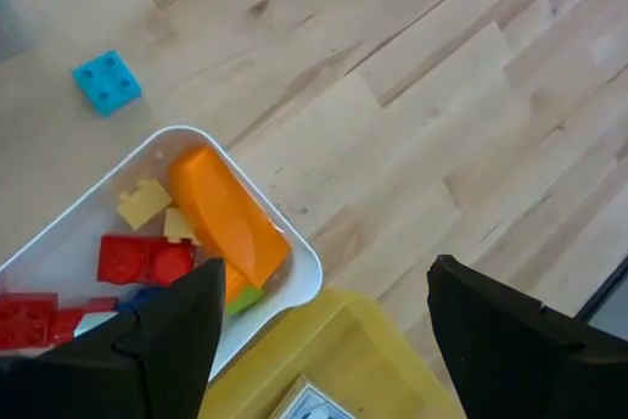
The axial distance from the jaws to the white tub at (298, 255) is 14 centimeters.
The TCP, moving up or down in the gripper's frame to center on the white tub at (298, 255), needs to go 7 centimeters down.
